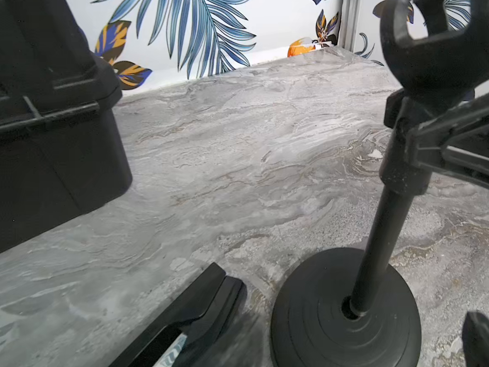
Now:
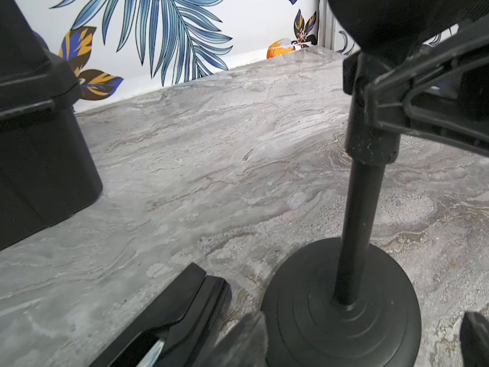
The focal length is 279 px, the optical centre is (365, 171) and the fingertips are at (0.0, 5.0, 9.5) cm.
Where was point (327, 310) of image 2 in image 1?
[334, 318]
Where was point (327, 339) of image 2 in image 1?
[333, 347]
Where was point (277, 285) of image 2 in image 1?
[289, 289]
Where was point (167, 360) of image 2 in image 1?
[189, 353]
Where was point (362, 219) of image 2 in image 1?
[386, 240]
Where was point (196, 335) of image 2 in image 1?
[216, 332]
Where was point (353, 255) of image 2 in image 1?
[372, 272]
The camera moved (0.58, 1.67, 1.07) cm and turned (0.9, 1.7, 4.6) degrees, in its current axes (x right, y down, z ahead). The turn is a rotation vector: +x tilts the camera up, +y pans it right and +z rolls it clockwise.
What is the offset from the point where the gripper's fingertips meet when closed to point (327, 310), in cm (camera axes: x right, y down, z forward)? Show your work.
Same point in image 1: (334, 318)
Lens distortion: small
Without the rotation = (334, 318) rotated by (-0.9, -1.7, -4.6) degrees = (338, 326)
Disparity in y = 326 - 310 = 16 px
Pixels from centre = 326 - 171 = 155 px
Depth = (focal length * move down - pixels from centre * move ahead) / disparity = (279 * 1.67 - 155 * 1.07) / 16 = (465.93 - 165.85) / 16 = 300.08 / 16 = 18.8 cm
Right of the camera ~ -2.6 cm
Down from the camera ~ 8.8 cm
Offset = (right, down, depth) - fingertips = (-2.6, 8.8, 18.8) - (0.0, 5.0, 9.5) = (-2.6, 3.8, 9.3) cm
Between the fingers? no
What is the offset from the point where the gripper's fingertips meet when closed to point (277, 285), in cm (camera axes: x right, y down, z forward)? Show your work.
Same point in image 1: (289, 289)
Lens distortion: small
Without the rotation = (289, 289) rotated by (-0.9, -1.7, -4.6) degrees = (290, 301)
Disparity in y = 301 - 285 = 16 px
Pixels from centre = 301 - 171 = 130 px
Depth = (focal length * move down - pixels from centre * move ahead) / disparity = (279 * 1.67 - 130 * 1.07) / 16 = (465.93 - 139.1) / 16 = 326.83 / 16 = 20.4 cm
Right of the camera ~ -6.5 cm
Down from the camera ~ 7.8 cm
Offset = (right, down, depth) - fingertips = (-6.5, 7.8, 20.4) - (0.0, 5.0, 9.5) = (-6.5, 2.8, 10.9) cm
Between the fingers? no
